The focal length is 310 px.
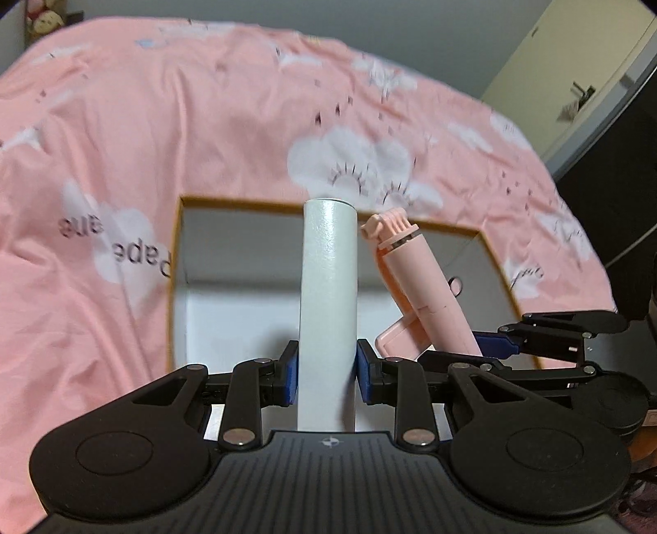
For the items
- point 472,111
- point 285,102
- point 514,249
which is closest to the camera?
point 285,102

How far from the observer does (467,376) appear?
8.6 cm

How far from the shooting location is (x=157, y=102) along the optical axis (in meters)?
0.27

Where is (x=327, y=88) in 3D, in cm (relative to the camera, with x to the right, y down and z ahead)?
(-0.3, -27.3, 39.1)

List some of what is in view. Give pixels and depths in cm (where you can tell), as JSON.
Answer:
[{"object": "pink bedspread", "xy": [123, 144], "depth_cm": 23.4}, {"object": "box", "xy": [177, 263]}, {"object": "white tube", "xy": [329, 296], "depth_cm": 13.0}]

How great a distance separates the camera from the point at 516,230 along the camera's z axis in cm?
47.2

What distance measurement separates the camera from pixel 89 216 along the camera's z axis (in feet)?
0.65

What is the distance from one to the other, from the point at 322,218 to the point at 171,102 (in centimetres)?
28.1

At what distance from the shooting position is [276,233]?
0.817 feet

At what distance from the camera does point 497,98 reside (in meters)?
1.86

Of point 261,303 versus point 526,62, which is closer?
point 261,303

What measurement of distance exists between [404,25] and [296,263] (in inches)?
78.62

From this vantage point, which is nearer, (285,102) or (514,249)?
(285,102)

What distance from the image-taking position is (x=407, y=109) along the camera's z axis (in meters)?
0.60

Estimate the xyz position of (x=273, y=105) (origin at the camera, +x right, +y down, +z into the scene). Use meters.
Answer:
(-0.069, -0.207, 0.332)

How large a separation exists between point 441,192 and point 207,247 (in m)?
0.38

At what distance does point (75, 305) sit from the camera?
0.19 meters

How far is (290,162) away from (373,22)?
1764 mm
